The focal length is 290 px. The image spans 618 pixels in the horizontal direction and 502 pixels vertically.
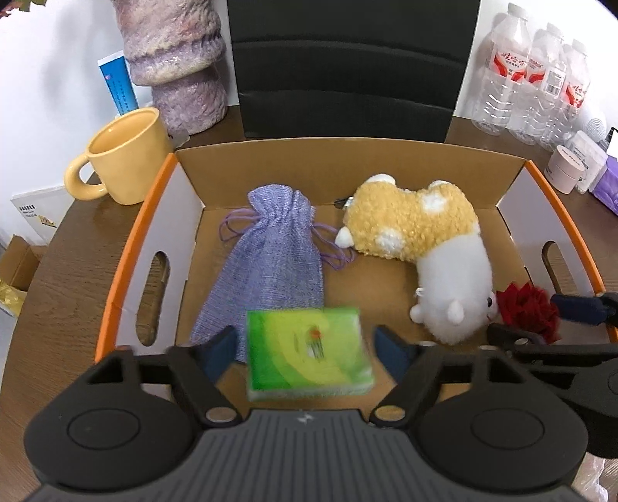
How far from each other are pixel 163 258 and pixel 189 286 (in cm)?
3.4

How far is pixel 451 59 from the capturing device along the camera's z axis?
218 mm

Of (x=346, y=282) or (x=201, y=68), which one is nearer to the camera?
(x=346, y=282)

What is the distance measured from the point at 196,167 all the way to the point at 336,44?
0.607ft

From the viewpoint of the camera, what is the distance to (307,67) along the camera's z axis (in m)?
0.26

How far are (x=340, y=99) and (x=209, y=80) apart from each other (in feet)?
0.58

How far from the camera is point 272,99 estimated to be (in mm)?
294

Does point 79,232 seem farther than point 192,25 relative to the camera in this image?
Yes

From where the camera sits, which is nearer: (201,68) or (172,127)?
(201,68)

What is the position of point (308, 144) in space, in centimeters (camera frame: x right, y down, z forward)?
(0.1, -8.8, 21.0)

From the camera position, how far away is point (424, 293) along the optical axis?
0.18 metres

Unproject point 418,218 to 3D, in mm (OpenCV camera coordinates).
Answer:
(77, -28, 187)

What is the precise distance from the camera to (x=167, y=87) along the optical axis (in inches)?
11.33

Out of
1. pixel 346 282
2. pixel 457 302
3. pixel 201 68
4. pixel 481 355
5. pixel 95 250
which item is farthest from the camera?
pixel 201 68

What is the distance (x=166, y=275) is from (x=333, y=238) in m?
0.13

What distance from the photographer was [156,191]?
7.08 inches

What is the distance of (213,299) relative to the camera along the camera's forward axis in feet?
0.66

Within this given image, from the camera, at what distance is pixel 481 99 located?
1.070 feet

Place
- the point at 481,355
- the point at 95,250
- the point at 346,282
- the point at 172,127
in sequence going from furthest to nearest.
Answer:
the point at 172,127, the point at 95,250, the point at 346,282, the point at 481,355

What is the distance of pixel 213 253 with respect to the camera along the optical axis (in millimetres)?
233

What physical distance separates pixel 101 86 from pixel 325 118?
0.44 metres

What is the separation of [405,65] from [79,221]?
41.5 cm

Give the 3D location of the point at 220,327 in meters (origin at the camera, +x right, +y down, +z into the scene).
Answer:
(-0.059, 0.047, 0.189)
